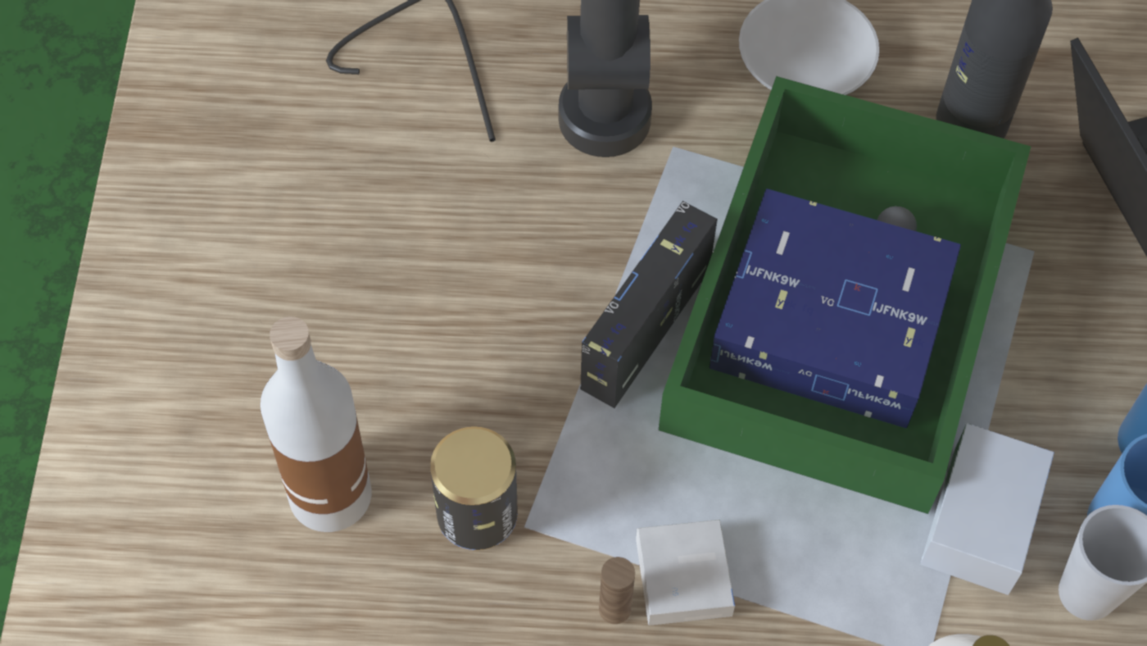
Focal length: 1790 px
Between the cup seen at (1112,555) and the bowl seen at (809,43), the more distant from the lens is the bowl.
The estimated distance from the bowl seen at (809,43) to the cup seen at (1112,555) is 0.6 m.
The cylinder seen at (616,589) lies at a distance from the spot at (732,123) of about 0.6 m.
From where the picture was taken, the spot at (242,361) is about 1.7 m away.
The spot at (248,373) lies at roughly 1.7 m from the camera.
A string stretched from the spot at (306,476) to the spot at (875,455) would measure 0.5 m.
